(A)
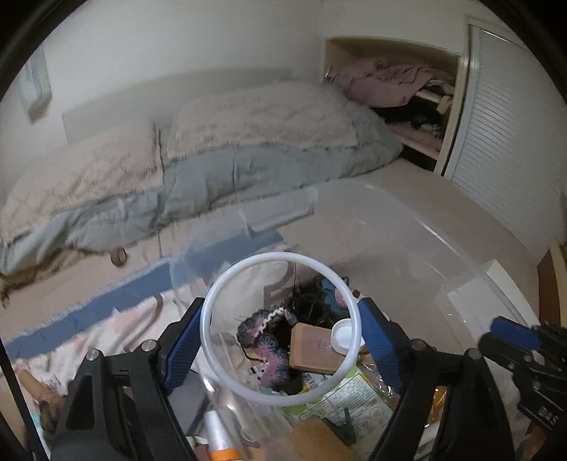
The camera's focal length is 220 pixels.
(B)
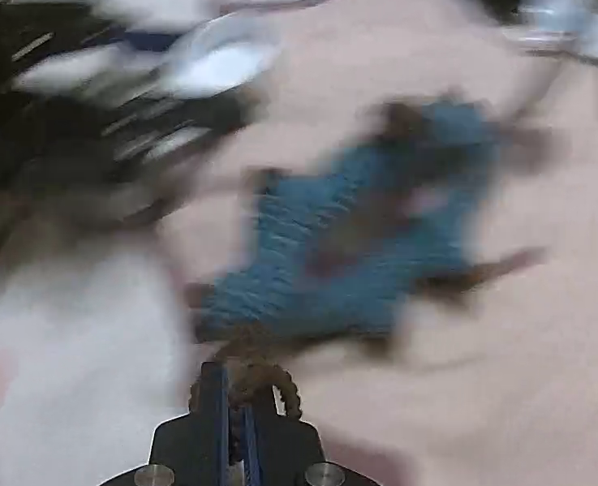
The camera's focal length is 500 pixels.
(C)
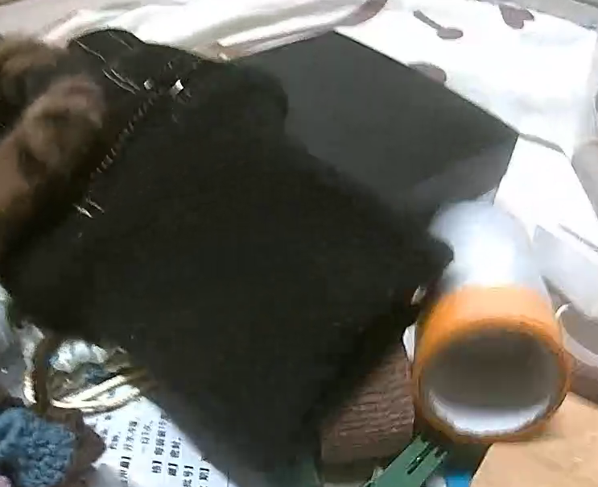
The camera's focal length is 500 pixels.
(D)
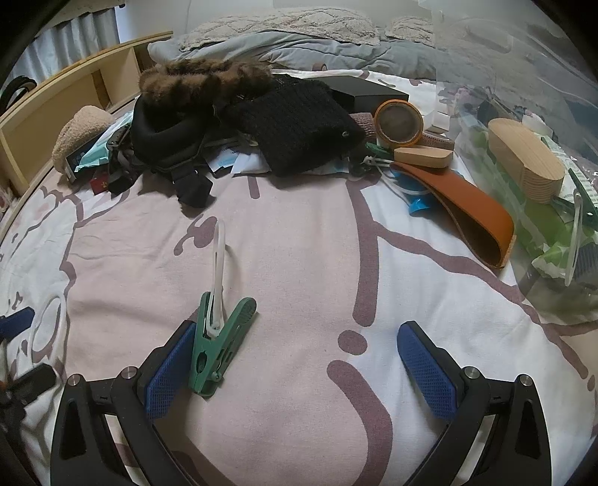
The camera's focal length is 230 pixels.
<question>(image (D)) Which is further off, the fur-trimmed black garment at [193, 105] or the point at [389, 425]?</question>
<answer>The fur-trimmed black garment at [193, 105]</answer>
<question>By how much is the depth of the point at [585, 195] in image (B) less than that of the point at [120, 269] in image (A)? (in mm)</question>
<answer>259 mm</answer>
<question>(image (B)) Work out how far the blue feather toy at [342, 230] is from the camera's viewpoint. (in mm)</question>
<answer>~176 mm</answer>
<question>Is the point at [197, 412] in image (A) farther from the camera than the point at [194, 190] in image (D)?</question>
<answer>Yes</answer>
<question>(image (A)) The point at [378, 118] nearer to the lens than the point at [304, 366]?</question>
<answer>No</answer>
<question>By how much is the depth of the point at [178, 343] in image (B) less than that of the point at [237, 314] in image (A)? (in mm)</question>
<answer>163 mm</answer>
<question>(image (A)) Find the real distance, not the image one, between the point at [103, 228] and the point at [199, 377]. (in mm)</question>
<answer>~473 mm</answer>
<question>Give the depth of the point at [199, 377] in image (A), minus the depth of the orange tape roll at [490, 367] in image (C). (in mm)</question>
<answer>113 mm</answer>
